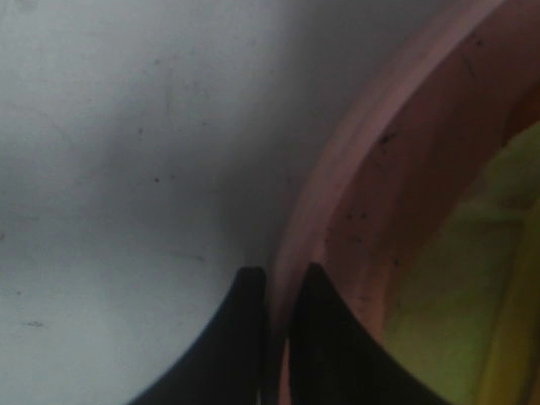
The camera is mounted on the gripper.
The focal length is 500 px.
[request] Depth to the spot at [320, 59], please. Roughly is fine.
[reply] 4 in
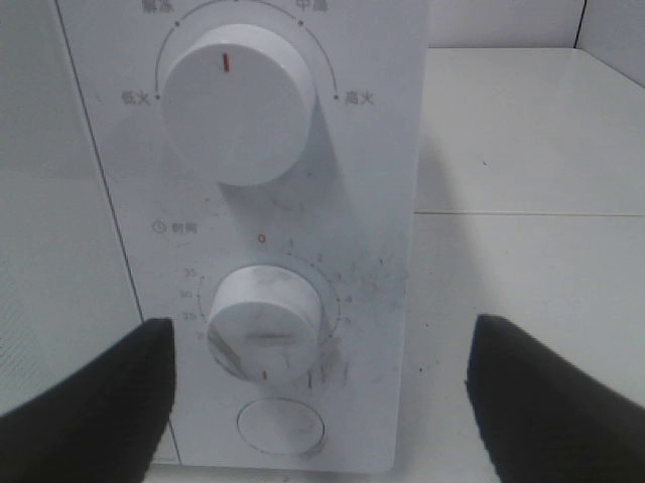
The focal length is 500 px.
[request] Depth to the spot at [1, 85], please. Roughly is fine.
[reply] 5 in
